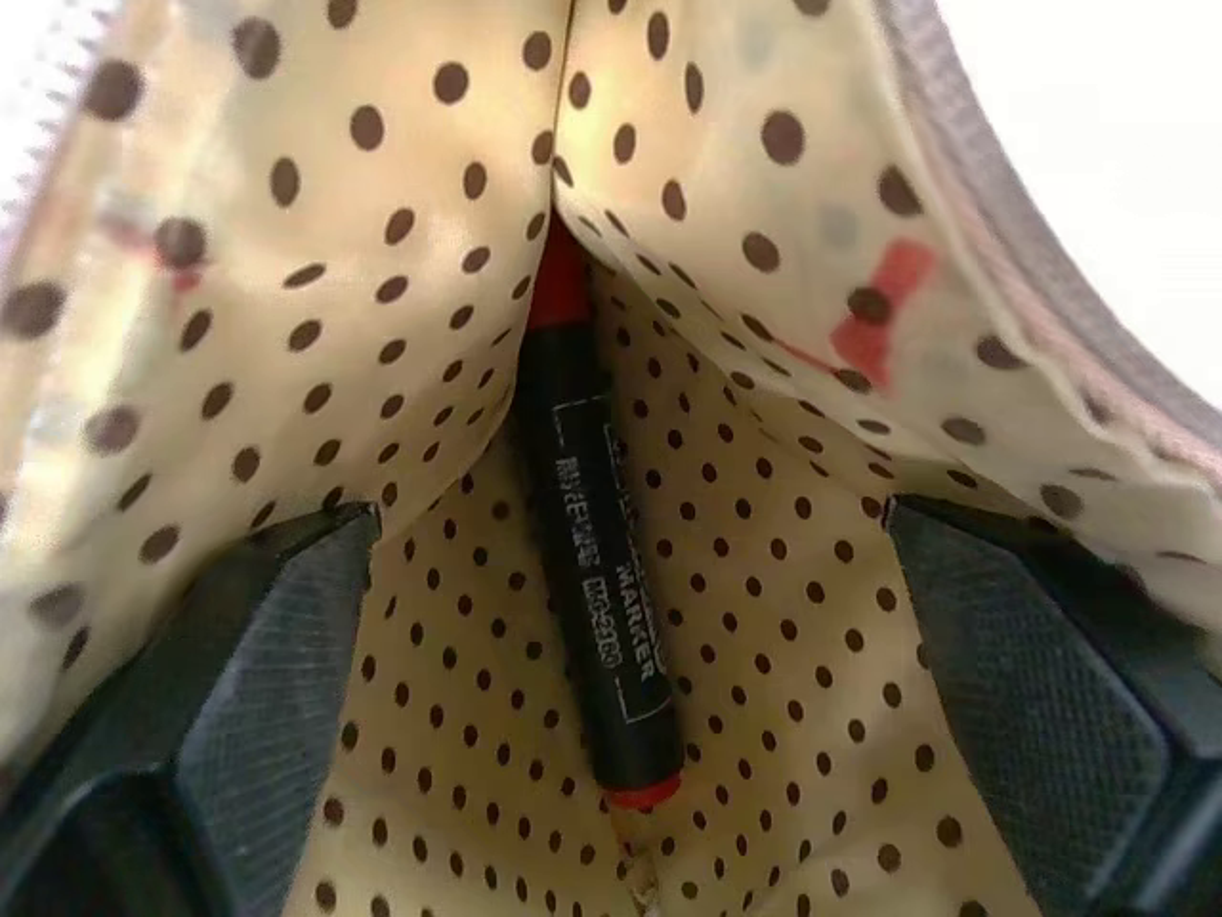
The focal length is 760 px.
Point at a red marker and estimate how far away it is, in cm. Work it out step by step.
Pixel: (590, 612)
Edges: (539, 526), (627, 508)
Apparent size = √((627 - 539)² + (526 - 508)²) = 90 px
Physical size ≈ 1.7 cm
Depth = focal length × physical size / apparent size = 760 × 1.7 / 90 = 14.4 cm
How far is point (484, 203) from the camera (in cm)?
8.4
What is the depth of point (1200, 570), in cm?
6.2
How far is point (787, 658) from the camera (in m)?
0.13
